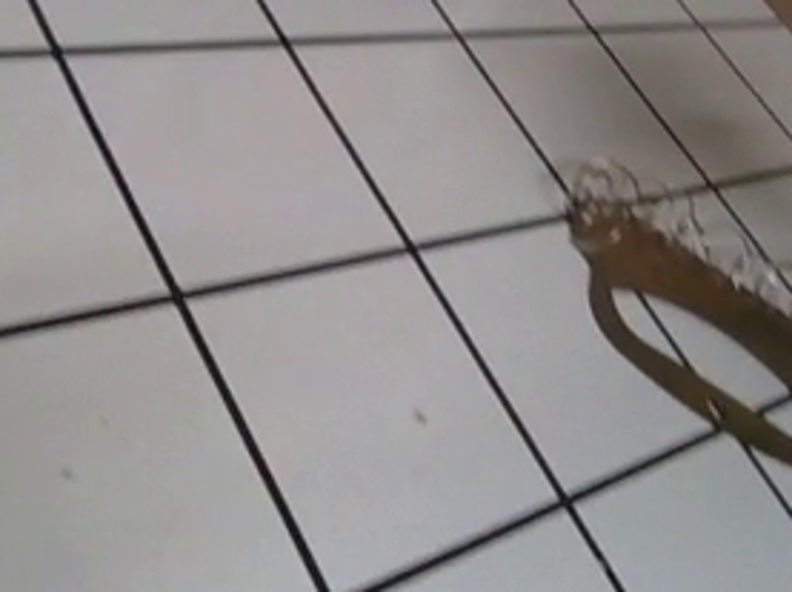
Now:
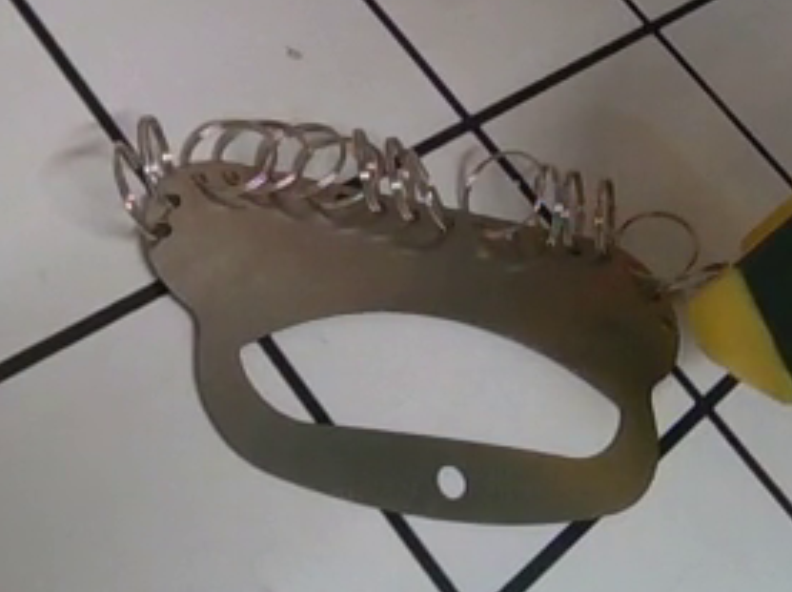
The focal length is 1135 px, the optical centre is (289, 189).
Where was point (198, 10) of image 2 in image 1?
[344, 366]
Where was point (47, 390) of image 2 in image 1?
out of view
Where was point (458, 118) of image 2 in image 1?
[555, 495]
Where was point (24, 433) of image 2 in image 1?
out of view
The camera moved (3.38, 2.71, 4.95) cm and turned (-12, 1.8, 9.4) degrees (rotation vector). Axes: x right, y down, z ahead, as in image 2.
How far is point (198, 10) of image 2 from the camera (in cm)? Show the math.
In image 1: (344, 366)
Lens distortion: small
Without the rotation = (344, 366) rotated by (12, -1.8, -9.4) degrees = (316, 119)
Parallax in x = 316 - 198 = 118 px
Pixels from centre = 316 - 289 = 27 px
Depth = (focal length * move right - pixels from centre * move ahead) / parallax = (1135 * 3.38 - 27 * 4.95) / 118 = (3836.3 - 133.65) / 118 = 3702.65 / 118 = 31.4 cm
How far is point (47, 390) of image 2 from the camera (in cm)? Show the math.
In image 1: out of view, so can't triangulate
Depth ≈ 23.5 cm
